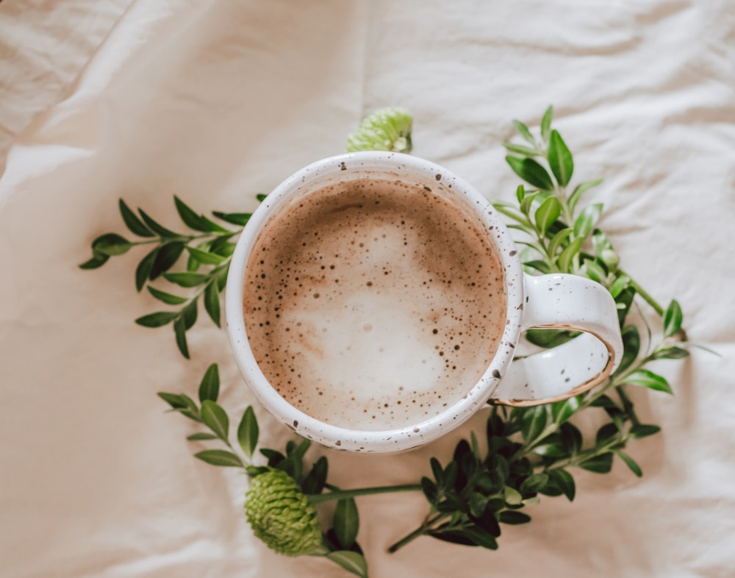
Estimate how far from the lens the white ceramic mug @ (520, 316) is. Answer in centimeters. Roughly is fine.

That's 33 cm.

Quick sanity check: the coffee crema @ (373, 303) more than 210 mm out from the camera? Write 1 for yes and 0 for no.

1

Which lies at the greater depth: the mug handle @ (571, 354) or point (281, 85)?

It would be point (281, 85).

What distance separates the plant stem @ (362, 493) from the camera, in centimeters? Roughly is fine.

39 cm or so.

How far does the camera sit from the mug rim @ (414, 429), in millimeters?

It's roughly 326 mm from the lens.

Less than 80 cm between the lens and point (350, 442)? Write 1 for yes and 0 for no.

1

